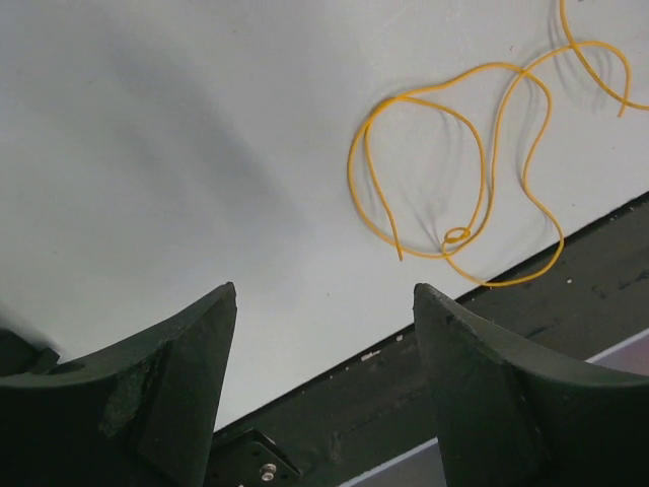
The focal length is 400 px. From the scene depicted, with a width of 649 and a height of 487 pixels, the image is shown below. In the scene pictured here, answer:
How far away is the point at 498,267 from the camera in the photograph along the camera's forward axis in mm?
272

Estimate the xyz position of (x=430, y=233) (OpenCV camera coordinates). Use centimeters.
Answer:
(6.5, -0.8, 25.1)

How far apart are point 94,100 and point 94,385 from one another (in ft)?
0.571

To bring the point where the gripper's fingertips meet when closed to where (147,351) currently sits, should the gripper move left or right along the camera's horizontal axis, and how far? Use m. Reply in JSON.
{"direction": "left", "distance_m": 0.037}

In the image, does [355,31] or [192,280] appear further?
[192,280]

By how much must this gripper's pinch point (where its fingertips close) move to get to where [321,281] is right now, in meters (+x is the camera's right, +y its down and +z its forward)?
(-0.002, 0.005, 0.106)

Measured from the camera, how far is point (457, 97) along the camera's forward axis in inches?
8.43

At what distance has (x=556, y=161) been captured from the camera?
241 mm

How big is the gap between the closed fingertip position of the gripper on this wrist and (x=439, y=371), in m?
0.051

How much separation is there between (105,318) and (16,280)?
0.051m

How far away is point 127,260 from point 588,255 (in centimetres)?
30.4

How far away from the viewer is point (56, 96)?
0.185 m

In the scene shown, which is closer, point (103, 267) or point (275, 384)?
point (103, 267)

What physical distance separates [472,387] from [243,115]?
0.548 ft

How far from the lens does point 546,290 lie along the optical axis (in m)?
0.285

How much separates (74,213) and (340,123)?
0.495 feet

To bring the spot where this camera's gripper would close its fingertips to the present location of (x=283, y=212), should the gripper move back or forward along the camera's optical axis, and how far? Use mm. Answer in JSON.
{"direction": "forward", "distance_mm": 80}

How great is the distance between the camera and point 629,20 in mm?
209

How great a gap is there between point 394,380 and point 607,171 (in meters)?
0.205

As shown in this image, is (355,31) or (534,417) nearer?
(534,417)

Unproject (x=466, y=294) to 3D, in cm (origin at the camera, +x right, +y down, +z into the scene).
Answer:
(9.8, 3.4, 28.0)

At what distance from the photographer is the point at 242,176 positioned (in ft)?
0.710

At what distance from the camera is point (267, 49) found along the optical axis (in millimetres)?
190

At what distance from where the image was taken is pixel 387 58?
0.200 meters

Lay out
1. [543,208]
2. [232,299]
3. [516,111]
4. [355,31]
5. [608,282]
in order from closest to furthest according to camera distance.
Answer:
[232,299], [355,31], [516,111], [543,208], [608,282]

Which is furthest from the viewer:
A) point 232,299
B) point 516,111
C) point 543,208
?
point 543,208

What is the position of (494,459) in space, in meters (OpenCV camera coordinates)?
(0.034, 0.043, 0.080)
